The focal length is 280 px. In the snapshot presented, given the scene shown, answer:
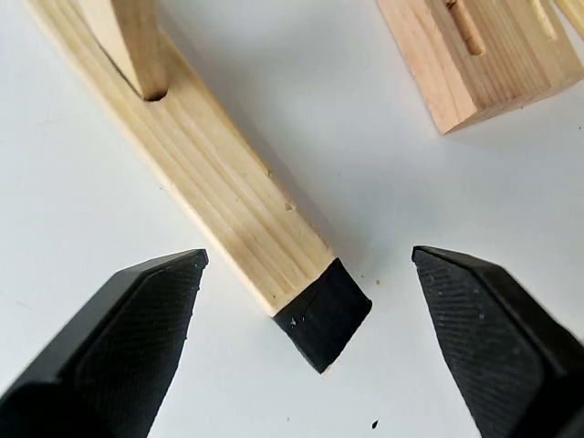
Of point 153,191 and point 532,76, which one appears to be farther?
point 532,76

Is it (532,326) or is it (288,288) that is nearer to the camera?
(532,326)

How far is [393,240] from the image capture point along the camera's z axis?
142mm

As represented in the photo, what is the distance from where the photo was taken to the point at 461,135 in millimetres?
172

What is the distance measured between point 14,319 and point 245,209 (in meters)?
0.093

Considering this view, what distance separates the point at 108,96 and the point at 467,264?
0.448 ft

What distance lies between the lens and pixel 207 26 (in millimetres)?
131

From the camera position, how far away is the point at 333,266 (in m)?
0.118

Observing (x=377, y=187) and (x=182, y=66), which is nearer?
(x=182, y=66)

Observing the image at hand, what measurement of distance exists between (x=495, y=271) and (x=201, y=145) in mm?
108

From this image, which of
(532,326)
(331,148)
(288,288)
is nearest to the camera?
(532,326)

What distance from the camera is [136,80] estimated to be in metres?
0.100

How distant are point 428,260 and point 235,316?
0.077m

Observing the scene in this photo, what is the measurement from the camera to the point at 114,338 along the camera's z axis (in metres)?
0.056

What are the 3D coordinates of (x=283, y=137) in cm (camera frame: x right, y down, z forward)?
(-0.9, -4.8, 13.4)

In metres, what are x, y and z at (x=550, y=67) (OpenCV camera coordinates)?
(0.163, -0.110, 0.177)

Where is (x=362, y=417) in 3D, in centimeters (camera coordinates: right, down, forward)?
(2.7, 7.9, 12.1)

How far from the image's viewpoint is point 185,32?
0.420 feet

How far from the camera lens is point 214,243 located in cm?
10.9

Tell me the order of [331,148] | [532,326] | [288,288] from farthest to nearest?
[331,148], [288,288], [532,326]

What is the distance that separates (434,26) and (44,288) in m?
0.217

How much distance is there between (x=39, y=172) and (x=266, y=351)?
4.53 inches

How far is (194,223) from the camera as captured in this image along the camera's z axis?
0.396 feet
